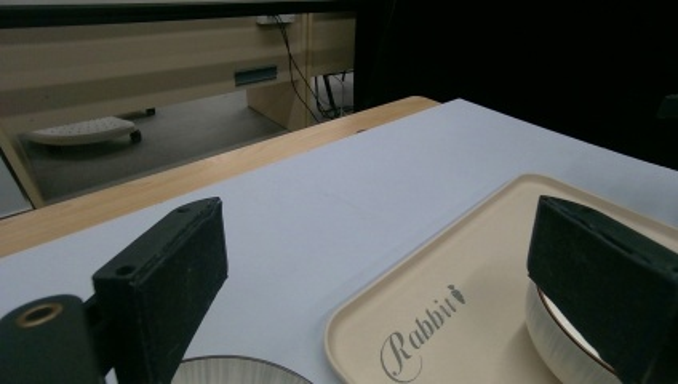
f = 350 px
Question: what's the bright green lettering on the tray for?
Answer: the lettering on the tray is actually grey, not bright green.

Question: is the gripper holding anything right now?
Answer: no, the jaws are open and empty

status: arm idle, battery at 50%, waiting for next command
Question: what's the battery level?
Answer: 50%

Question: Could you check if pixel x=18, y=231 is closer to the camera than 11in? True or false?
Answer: False

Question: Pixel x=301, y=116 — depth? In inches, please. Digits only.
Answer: 69.7

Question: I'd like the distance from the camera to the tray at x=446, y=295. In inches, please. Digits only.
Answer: 11.4

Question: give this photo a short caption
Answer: open gripper over a tabletop with dishes

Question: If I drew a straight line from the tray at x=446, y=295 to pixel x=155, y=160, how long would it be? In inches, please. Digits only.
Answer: 60.7

